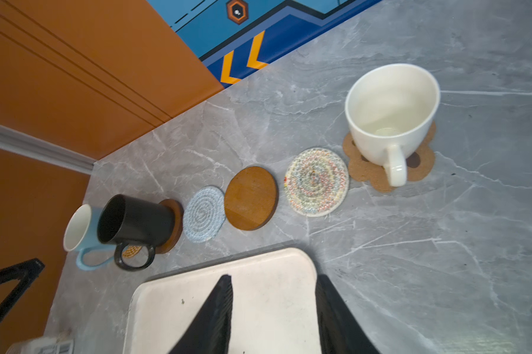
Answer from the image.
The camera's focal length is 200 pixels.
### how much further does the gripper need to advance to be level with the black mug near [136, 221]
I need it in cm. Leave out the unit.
21.3

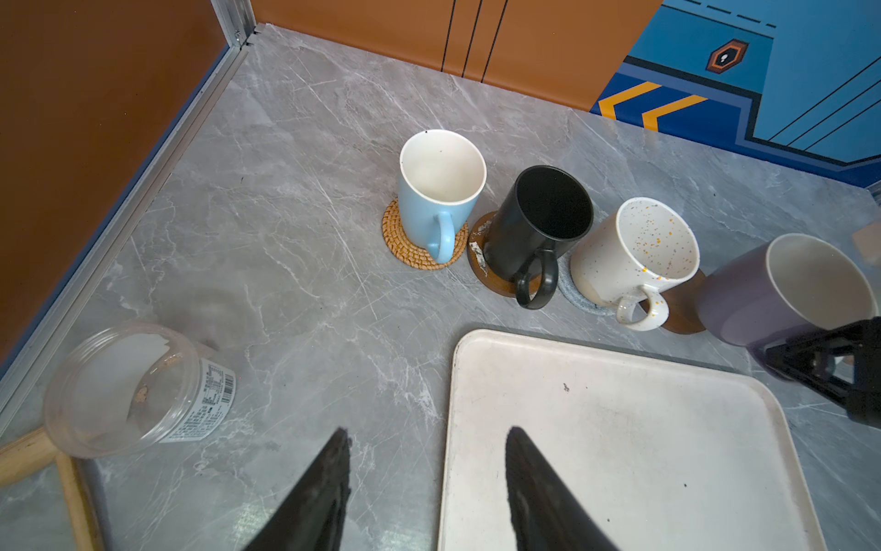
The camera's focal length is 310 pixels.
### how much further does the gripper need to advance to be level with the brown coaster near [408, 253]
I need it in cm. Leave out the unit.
27.1

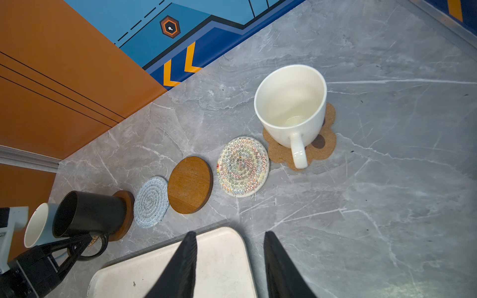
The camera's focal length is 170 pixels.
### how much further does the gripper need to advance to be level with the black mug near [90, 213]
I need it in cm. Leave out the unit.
17.8

